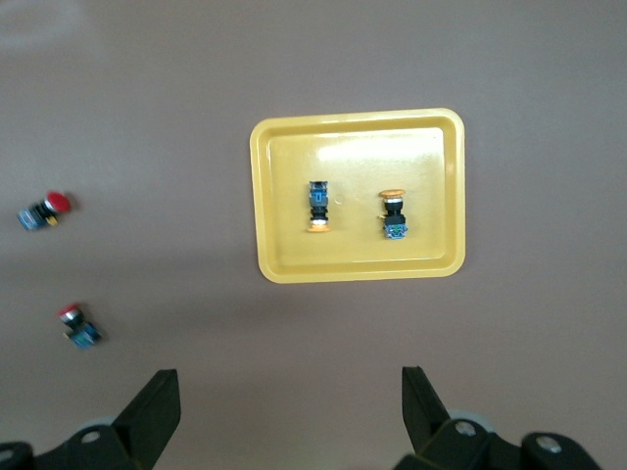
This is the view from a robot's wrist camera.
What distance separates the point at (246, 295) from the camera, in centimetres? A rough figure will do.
66 centimetres
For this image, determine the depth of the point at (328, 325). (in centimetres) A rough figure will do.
66 centimetres
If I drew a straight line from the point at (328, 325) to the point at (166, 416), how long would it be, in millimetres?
533 millimetres
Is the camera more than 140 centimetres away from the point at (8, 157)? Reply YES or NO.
NO
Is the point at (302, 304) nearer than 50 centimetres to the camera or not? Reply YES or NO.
NO
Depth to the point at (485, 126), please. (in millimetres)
595 millimetres
